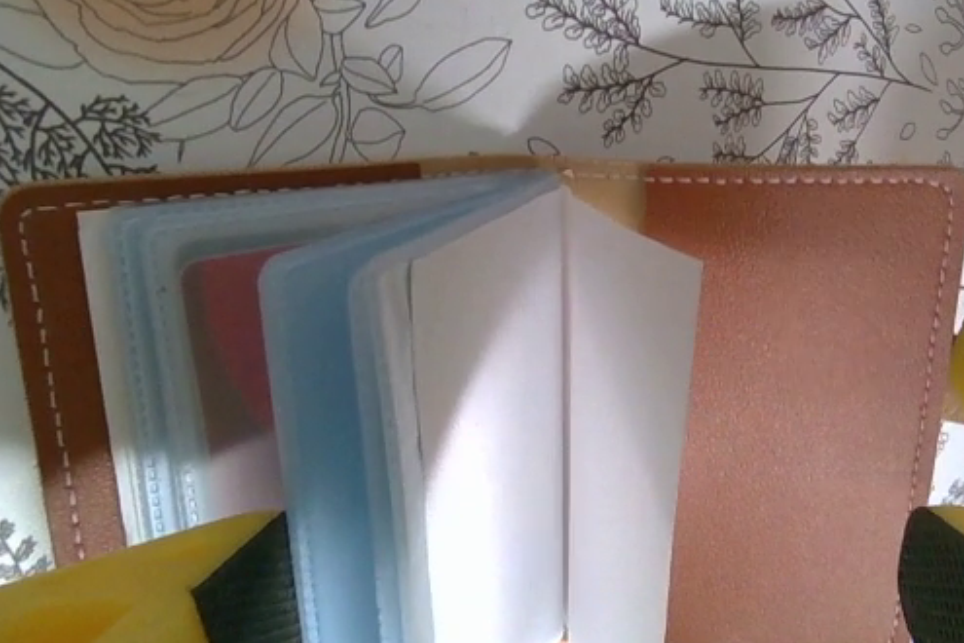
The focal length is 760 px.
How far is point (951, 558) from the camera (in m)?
0.08
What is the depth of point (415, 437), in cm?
8.9
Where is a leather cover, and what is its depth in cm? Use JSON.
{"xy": [832, 264], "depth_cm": 13.2}
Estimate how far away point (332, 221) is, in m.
0.11
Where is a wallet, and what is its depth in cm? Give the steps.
Position in the image: (764, 312)
Endpoints: (29, 392), (940, 417)
Apparent size = √((940 - 29)² + (417 - 392)²) = 911 px
Actual size ≈ 14.8 cm
Depth = focal length · actual size / apparent size = 760 · 14.8 / 911 = 12.3 cm
